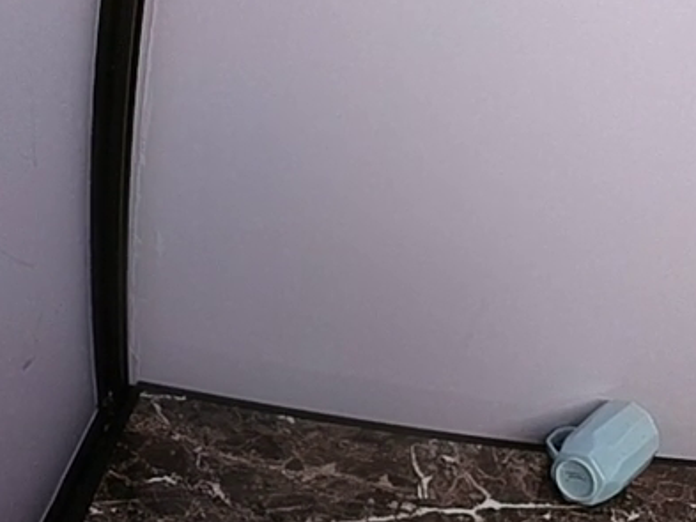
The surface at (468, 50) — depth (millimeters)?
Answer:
Roughly 479 millimeters.
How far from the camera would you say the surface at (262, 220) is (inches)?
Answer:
Depth: 21.4 inches.
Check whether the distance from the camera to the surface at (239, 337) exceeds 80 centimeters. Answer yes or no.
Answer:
No
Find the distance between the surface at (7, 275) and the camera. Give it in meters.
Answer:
0.372 meters.
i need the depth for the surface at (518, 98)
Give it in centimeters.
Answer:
Approximately 49.4 centimeters.
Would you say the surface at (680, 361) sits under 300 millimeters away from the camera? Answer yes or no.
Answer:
No
